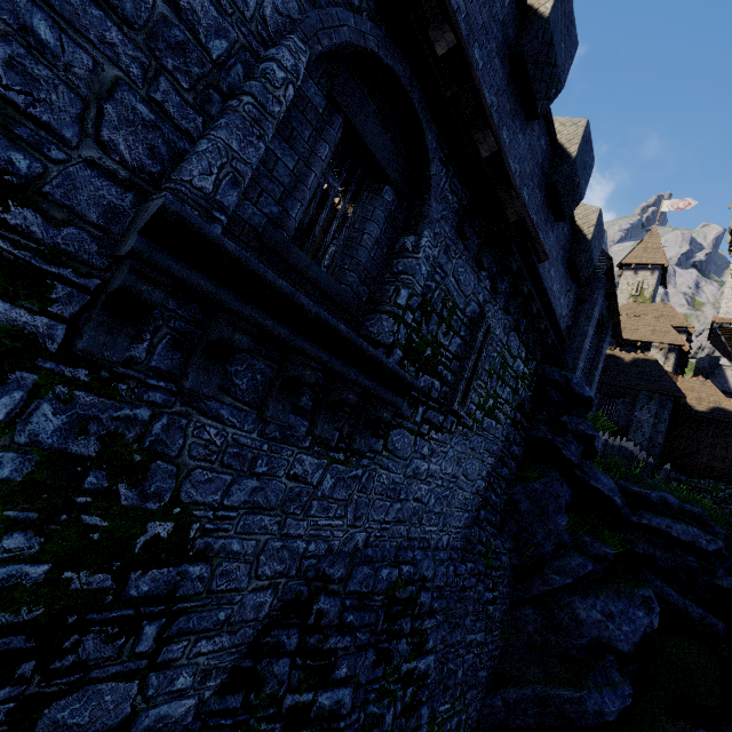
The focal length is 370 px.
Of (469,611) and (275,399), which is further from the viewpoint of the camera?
(469,611)

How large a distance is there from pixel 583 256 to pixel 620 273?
34.8m

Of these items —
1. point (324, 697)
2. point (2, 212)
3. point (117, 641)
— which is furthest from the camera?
point (324, 697)

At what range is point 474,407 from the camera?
885cm

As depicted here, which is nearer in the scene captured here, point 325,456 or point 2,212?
point 2,212

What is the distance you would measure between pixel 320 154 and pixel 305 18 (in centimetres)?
130

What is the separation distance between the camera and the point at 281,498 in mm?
4895

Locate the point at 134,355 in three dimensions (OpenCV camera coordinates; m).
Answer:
(-2.10, -0.10, 3.32)

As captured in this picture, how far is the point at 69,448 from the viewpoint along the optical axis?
3084 mm

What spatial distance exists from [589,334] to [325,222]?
39.5 ft

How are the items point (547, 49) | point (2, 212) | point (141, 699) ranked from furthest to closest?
point (547, 49)
point (141, 699)
point (2, 212)

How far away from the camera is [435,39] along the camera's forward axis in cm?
389

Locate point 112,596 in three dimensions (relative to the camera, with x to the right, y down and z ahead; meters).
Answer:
(-2.45, 2.23, 3.54)

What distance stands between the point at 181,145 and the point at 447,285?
195 inches

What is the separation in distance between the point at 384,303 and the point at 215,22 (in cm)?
374

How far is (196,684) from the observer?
441 cm

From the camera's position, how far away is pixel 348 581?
237 inches

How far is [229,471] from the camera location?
4242 mm

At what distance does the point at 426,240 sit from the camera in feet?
19.8

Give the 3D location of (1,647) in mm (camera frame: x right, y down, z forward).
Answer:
(-2968, 2297, 2982)

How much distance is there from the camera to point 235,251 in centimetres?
320

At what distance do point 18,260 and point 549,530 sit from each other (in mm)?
13718
